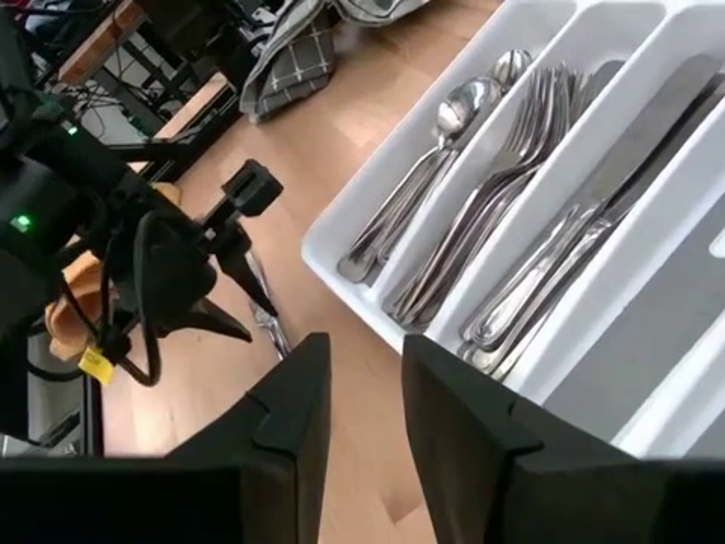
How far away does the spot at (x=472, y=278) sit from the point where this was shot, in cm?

30.5 centimeters

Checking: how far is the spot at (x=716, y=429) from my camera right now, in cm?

22.6 centimeters

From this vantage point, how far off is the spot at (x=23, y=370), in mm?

2374 millimeters

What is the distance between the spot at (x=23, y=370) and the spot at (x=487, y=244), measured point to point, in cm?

279.9 centimeters

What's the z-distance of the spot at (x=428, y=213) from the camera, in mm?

346 millimeters

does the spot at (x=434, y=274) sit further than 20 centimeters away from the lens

yep

